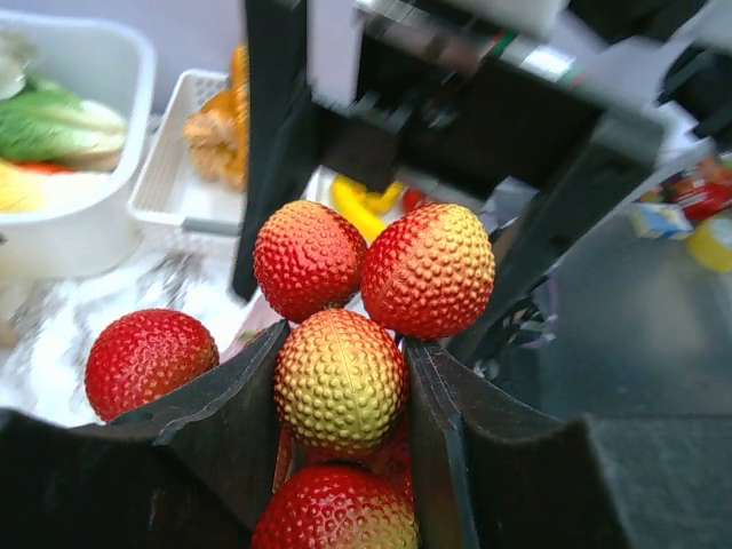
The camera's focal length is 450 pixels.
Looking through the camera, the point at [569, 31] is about 0.602m away.
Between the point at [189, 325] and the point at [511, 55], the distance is 0.129m.
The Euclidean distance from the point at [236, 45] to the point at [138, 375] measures 0.663m.
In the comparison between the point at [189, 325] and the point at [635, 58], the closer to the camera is the point at [189, 325].
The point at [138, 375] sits 0.121m from the camera.
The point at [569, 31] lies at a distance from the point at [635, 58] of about 0.112m.
